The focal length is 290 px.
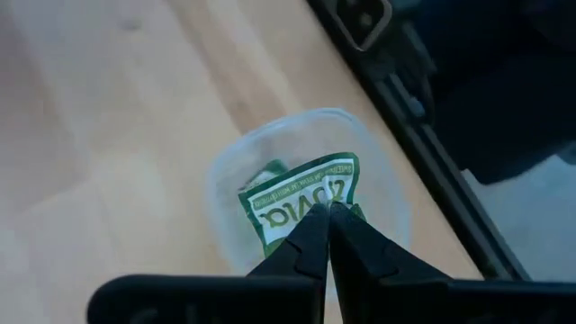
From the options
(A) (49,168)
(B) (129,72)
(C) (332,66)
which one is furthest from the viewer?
(C) (332,66)

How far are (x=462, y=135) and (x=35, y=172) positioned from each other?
28.7 cm

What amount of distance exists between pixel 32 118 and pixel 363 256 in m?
0.22

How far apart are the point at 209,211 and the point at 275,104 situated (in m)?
0.09

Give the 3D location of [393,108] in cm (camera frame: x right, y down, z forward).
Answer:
(7.6, -4.2, 21.3)

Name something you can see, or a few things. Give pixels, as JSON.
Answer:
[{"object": "clear plastic dish", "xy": [236, 164]}]

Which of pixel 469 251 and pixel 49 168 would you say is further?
pixel 469 251

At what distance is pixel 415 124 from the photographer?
0.698ft

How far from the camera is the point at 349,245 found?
0.241ft

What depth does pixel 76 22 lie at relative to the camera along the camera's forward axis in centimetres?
19.8

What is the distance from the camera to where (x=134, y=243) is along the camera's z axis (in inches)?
6.74

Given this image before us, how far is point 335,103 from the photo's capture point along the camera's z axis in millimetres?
211

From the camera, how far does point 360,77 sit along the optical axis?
0.715 feet

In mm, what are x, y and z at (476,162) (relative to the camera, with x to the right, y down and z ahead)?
(138, -2, 214)

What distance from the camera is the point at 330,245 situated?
0.09 metres

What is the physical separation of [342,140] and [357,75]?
5.4cm

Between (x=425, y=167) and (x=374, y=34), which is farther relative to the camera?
(x=425, y=167)

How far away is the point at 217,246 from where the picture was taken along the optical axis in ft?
0.58
